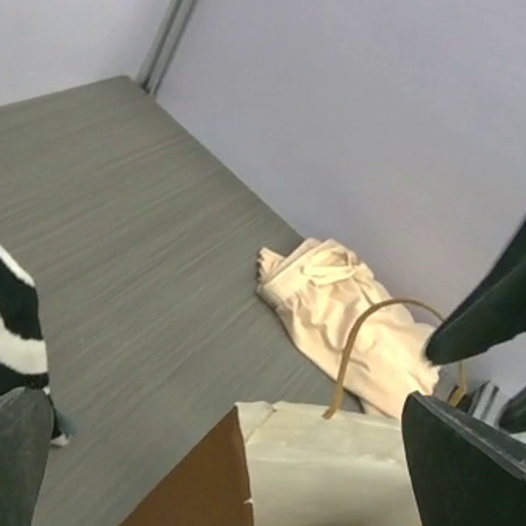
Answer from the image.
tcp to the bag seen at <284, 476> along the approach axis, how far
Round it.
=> Close to 0.11 m.
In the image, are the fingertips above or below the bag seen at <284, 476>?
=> In the image, the fingertips are above the bag seen at <284, 476>.
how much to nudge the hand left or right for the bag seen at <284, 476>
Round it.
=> From here, 0.04 m right.
